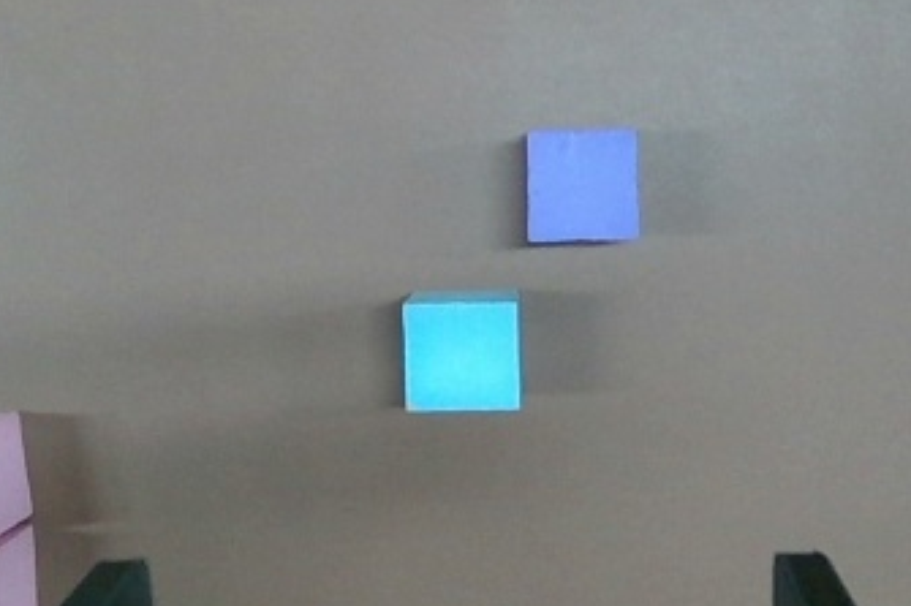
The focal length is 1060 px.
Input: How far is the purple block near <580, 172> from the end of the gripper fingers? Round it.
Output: 40cm
